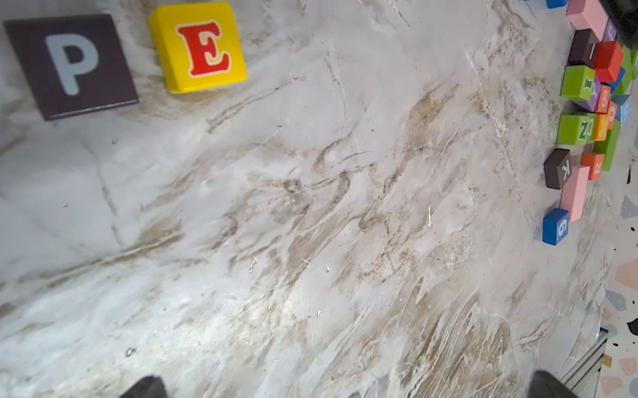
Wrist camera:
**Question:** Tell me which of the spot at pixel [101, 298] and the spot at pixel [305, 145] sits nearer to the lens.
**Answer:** spot at pixel [101, 298]

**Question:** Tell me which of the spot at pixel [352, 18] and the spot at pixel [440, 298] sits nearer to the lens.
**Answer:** spot at pixel [352, 18]

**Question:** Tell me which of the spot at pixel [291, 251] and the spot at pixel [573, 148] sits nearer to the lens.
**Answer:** spot at pixel [291, 251]

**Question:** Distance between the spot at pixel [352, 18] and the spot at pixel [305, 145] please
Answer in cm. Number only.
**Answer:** 7.1

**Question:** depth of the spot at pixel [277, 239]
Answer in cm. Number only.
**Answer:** 20.0

